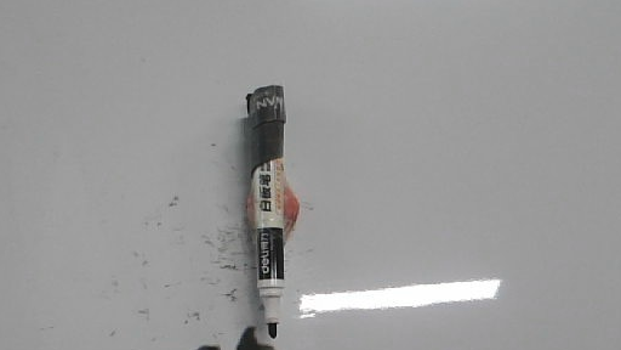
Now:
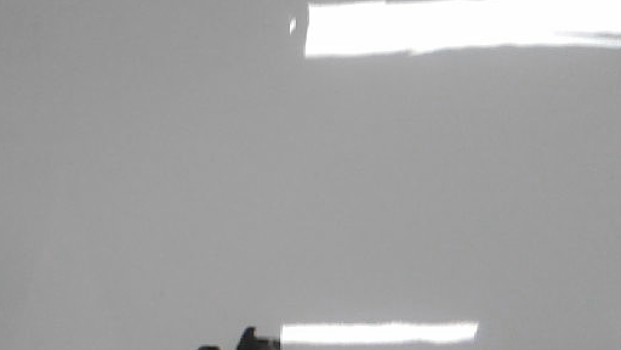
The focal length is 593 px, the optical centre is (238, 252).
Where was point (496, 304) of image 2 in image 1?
[532, 37]
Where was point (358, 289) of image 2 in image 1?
[369, 34]
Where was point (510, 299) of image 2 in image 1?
[547, 31]
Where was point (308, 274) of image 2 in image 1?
[310, 21]
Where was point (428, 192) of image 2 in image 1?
out of view
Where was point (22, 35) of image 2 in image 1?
out of view
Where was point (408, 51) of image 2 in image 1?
out of view
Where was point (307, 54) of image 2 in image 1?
out of view
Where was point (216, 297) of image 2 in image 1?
[204, 54]
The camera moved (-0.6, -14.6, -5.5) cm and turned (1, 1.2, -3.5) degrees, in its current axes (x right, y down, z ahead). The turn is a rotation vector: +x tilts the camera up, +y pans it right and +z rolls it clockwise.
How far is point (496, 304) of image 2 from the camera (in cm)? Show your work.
Match in image 1: (532, 37)
Lens distortion: small
With the camera's turn undone = (532, 37) rotated by (-1, -1.2, 3.5) degrees = (527, 68)
Parallax in y = 68 - 304 = -236 px
Pixels from centre = 68 - 252 = -184 px
Depth = (focal length * move down - pixels from centre * move ahead) / parallax = (593 * (-14.6) - (-184) * (-5.5)) / (-236) = (-8657.8 - 1012) / (-236) = -9669.8 / (-236) = 41.0 cm
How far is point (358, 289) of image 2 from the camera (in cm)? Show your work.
Match in image 1: (369, 34)
Lens distortion: small
With the camera's turn undone = (369, 34) rotated by (-1, -1.2, 3.5) degrees = (368, 55)
Parallax in y = 55 - 289 = -234 px
Pixels from centre = 55 - 252 = -197 px
Depth = (focal length * move down - pixels from centre * move ahead) / parallax = (593 * (-14.6) - (-197) * (-5.5)) / (-234) = (-8657.8 - 1083.5) / (-234) = -9741.3 / (-234) = 41.6 cm
